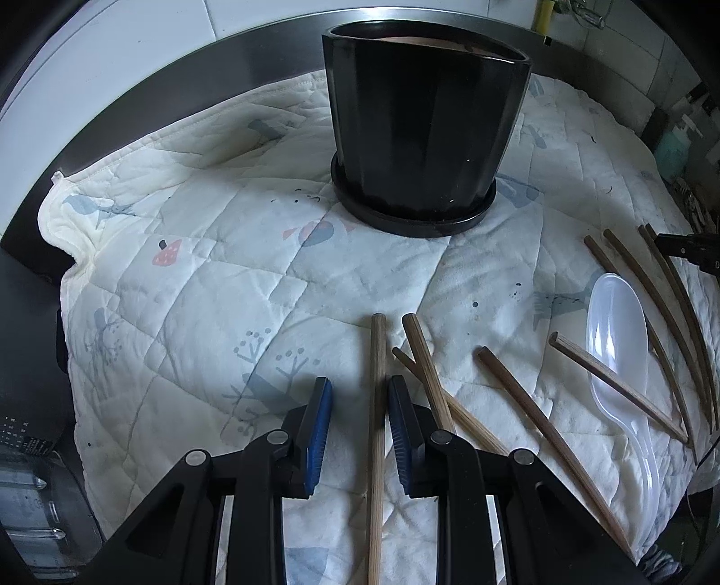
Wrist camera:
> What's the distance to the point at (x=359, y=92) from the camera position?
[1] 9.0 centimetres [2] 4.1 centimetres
1
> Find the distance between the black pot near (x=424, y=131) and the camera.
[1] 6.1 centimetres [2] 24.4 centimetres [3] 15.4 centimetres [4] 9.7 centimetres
4
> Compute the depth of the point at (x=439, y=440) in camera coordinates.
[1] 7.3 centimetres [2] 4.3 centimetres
1
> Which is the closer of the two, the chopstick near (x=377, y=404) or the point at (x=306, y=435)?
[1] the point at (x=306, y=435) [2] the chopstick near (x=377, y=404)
1
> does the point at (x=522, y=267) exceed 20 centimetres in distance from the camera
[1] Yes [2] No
2
